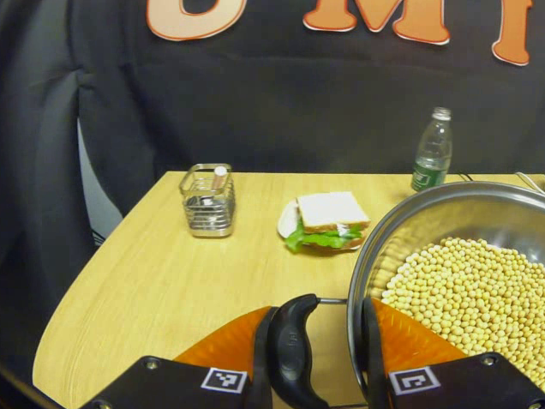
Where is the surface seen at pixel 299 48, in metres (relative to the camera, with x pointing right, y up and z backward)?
(0.049, 0.406, -0.534)

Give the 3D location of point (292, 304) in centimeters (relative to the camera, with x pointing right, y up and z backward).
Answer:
(0.9, -6.0, -13.5)

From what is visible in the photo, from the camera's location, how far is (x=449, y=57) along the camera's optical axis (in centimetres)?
45.2

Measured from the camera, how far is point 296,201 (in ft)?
1.713

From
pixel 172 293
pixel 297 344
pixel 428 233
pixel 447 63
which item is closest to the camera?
pixel 297 344

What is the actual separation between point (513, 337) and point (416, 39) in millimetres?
666

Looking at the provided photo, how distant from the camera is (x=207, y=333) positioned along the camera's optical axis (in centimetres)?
28.8

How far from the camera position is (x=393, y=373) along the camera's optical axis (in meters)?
0.068

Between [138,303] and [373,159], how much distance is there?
0.655 meters

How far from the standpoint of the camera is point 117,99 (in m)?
0.657

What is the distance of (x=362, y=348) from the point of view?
10.3 cm

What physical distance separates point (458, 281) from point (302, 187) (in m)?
0.442

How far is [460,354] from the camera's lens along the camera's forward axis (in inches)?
2.81

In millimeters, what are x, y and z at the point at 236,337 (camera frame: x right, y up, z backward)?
(-19, -67, -109)

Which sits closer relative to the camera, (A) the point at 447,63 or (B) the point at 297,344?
(B) the point at 297,344

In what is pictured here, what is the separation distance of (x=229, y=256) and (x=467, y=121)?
0.662 metres

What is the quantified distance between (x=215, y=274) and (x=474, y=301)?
322 mm

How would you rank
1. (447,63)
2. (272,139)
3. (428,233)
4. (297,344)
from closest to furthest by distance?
(297,344) < (428,233) < (447,63) < (272,139)

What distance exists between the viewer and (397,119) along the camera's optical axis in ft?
1.977

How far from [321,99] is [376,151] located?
0.215 meters

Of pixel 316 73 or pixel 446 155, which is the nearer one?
pixel 446 155

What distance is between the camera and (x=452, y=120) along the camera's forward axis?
55.2 cm
